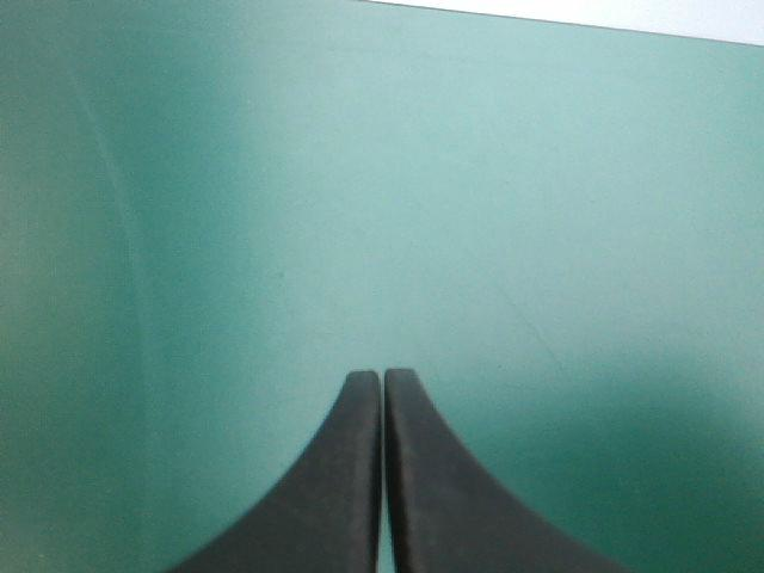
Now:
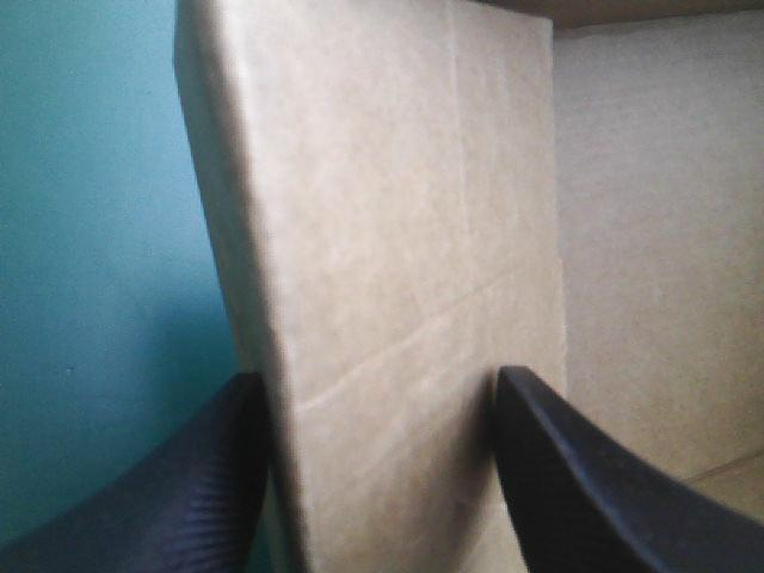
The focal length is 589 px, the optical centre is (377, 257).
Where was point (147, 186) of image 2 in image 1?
[556, 233]
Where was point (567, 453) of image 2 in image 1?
on the gripper
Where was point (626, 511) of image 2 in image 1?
on the gripper
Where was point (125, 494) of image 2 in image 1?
on the gripper
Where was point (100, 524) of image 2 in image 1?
on the gripper
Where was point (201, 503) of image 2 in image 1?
on the gripper
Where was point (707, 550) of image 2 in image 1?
on the gripper
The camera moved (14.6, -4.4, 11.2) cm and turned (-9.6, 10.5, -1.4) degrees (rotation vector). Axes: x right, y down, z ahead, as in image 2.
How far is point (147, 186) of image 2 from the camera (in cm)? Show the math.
Match in image 1: (556, 233)
Lens distortion: small
Corrected for the turn = (556, 233) rotated by (9.6, -10.5, 1.4) degrees = (447, 138)
Shift in x = 447 - 147 = 300 px
Pixels from centre = 447 - 377 = 70 px
Depth = (focal length × move right - pixels from centre × move ahead) / shift = (589 × 14.6 - 70 × 11.2) / 300 = (8599.4 - 784) / 300 = 7815.4 / 300 = 26.1 cm
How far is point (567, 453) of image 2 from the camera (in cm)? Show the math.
Match in image 1: it moves with the camera, so can't triangulate
Estimated depth ≈ 8.4 cm
